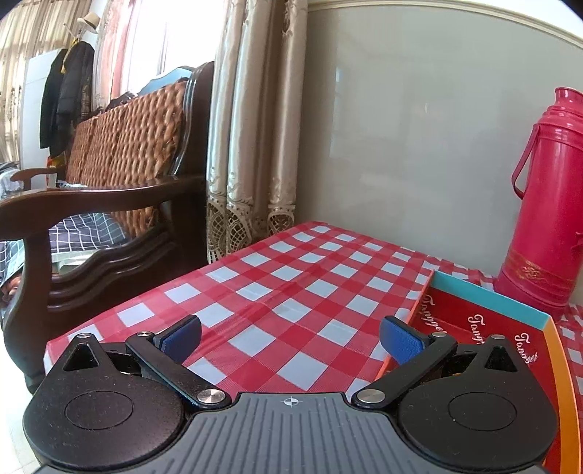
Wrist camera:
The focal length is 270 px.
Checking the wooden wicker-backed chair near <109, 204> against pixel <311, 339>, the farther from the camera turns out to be the wooden wicker-backed chair near <109, 204>.
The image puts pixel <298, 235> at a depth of 17.9 inches.
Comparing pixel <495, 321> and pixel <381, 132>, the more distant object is pixel <381, 132>.
